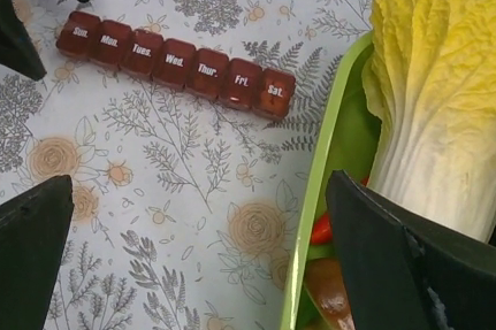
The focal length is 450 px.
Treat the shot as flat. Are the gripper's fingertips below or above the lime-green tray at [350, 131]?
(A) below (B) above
(A) below
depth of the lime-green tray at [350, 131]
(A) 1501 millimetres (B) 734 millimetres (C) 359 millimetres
(C) 359 millimetres
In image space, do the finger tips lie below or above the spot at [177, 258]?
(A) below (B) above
(B) above
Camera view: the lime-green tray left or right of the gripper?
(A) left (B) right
(B) right
